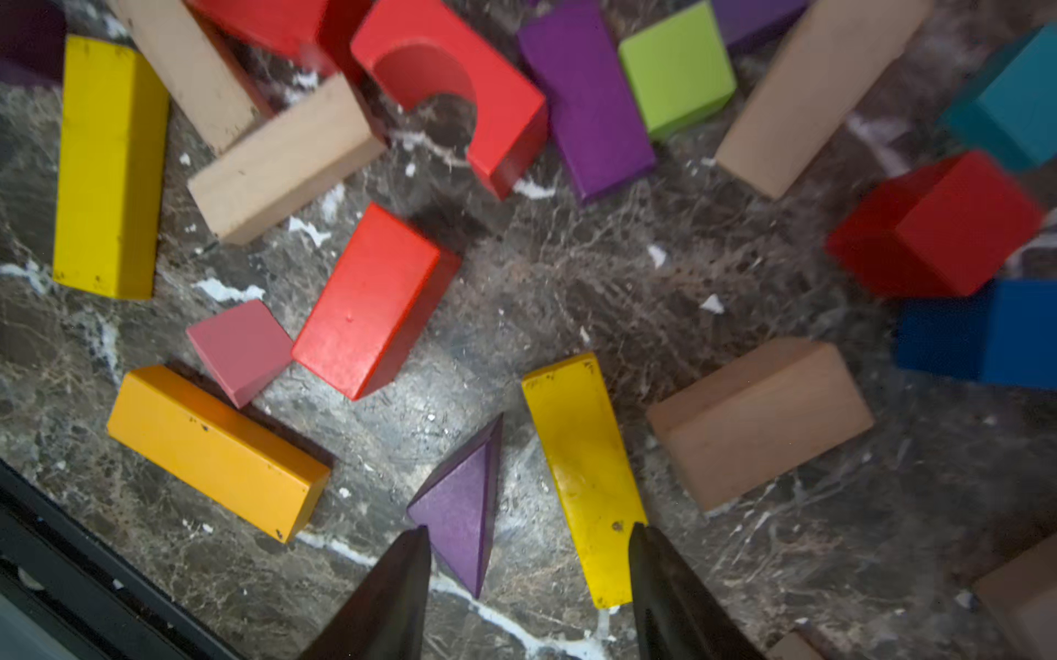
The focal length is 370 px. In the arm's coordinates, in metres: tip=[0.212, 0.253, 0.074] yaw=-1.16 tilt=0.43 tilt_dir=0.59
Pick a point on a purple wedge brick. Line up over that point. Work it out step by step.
Purple wedge brick: at (463, 503)
Where the gripper would land: (538, 461)
Error right in the image ~ -0.025 m
Error up in the image ~ -0.005 m
Image right, in the arm's axes = (cos(yaw), sin(yaw)) = (cos(-1.16), sin(-1.16)) = (0.399, -0.917)
Image up, in the arm's axes = (-sin(yaw), cos(yaw)) = (0.917, 0.399)
Move = error right * image right + error up * image up = -0.025 * (0.399, -0.917) + (-0.005) * (0.917, 0.399) = (-0.015, 0.021) m
Target = tip + move = (0.212, 0.253) + (-0.015, 0.021) = (0.197, 0.274) m
Length of the move = sqrt((-0.015)**2 + 0.021**2) = 0.026 m
Already lined up (within 0.02 m)? 0.026 >= 0.02, so no
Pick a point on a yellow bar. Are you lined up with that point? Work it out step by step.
Yellow bar: at (583, 469)
Where the gripper would land: (538, 461)
Error right in the image ~ 0.018 m
Error up in the image ~ 0.003 m
Image right, in the arm's axes = (cos(yaw), sin(yaw)) = (cos(-1.16), sin(-1.16)) = (0.399, -0.917)
Image up, in the arm's axes = (-sin(yaw), cos(yaw)) = (0.917, 0.399)
Move = error right * image right + error up * image up = 0.018 * (0.399, -0.917) + 0.003 * (0.917, 0.399) = (0.010, -0.015) m
Target = tip + move = (0.212, 0.253) + (0.010, -0.015) = (0.222, 0.238) m
Length of the move = sqrt(0.010**2 + (-0.015)**2) = 0.018 m
Lined up (within 0.02 m)? 0.018 < 0.02, so yes
